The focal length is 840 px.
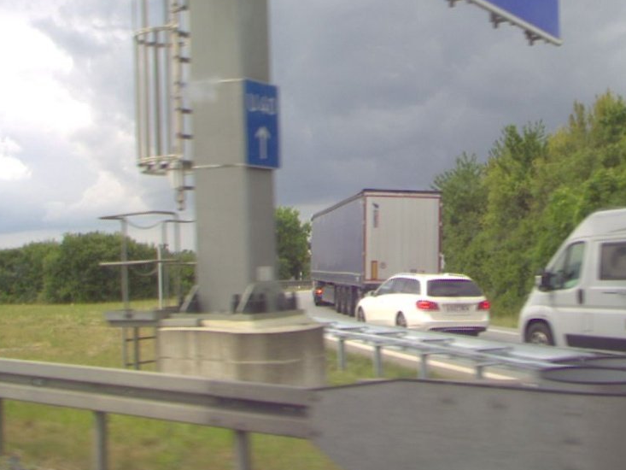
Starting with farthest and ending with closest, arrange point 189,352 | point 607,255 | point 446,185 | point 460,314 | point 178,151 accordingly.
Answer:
point 446,185 → point 460,314 → point 607,255 → point 178,151 → point 189,352

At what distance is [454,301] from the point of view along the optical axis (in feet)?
58.4

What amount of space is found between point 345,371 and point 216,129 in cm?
441

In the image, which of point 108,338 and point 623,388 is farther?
point 108,338

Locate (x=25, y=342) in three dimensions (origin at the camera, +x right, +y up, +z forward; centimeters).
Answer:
(-673, -246, 2061)

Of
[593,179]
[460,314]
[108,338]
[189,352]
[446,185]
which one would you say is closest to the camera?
[189,352]

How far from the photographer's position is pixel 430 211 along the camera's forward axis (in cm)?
2658

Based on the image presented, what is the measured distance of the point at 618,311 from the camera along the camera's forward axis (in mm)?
11574

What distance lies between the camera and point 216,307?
9286mm

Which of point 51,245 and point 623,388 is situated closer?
point 623,388

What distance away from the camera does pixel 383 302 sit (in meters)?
19.9

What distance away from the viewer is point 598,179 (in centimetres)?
2604

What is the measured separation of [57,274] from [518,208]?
23763 mm

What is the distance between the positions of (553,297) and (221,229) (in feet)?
20.0

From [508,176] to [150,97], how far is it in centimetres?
3174

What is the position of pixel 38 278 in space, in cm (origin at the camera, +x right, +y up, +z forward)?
(-1443, -224, 4655)

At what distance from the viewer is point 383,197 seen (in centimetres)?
2647

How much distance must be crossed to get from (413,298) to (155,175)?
9241 millimetres

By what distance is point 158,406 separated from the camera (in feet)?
19.0

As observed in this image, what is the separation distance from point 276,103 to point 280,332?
2444mm

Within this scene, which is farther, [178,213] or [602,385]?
[178,213]

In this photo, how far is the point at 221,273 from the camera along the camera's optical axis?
924 cm

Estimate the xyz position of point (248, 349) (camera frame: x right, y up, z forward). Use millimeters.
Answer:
(-631, -1114, 8556)
